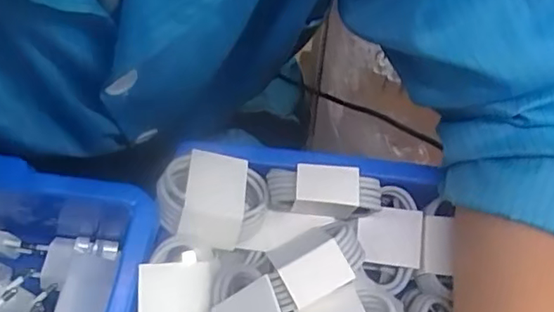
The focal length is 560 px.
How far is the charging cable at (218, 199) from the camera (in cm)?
32.9
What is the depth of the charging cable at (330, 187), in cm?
33.1
